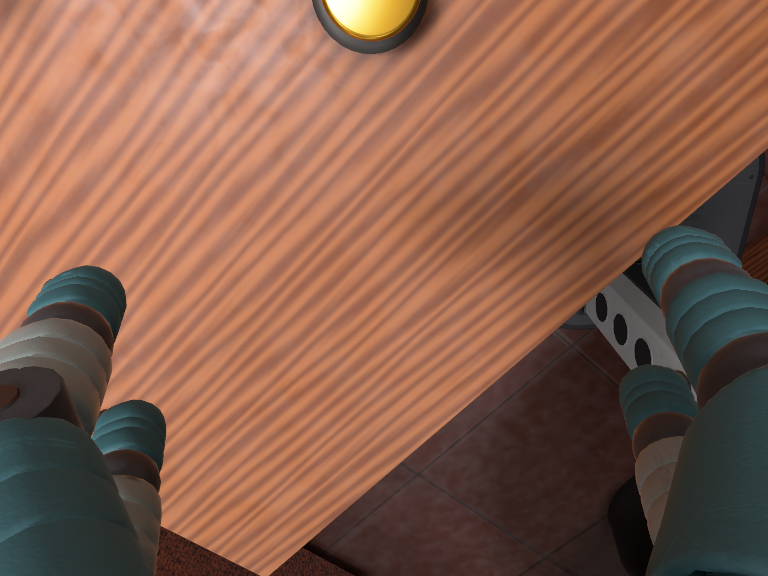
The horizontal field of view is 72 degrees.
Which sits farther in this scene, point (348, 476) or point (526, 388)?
point (526, 388)

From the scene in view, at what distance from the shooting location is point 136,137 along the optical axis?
1.431 feet

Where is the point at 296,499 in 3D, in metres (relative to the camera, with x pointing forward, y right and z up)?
(0.627, -0.105, -0.253)

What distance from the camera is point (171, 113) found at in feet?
1.41

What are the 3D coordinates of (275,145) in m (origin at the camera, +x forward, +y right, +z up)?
(0.443, -0.092, 0.120)

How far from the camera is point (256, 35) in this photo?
0.41 meters

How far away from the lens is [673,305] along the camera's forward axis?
0.09 meters

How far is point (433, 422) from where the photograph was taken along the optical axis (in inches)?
22.91

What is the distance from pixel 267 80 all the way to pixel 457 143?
6.47 inches

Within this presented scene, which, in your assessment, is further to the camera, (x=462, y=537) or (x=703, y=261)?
(x=462, y=537)

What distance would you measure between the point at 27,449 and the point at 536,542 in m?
2.03

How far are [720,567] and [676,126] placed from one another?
488mm

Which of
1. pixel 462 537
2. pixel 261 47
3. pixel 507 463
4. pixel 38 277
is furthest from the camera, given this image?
pixel 462 537

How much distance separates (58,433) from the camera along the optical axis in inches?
2.57

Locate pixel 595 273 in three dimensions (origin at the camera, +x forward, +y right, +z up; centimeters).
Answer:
(50.7, 20.5, 1.4)

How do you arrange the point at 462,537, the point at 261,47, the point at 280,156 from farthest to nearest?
1. the point at 462,537
2. the point at 280,156
3. the point at 261,47

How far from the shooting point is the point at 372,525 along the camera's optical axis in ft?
5.72

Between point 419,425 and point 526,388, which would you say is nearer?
point 419,425

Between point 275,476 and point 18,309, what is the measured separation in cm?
31.8

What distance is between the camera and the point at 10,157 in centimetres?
44.0

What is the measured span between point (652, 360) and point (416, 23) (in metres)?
0.67

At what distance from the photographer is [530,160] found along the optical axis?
17.97 inches

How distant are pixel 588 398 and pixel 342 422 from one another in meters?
1.17
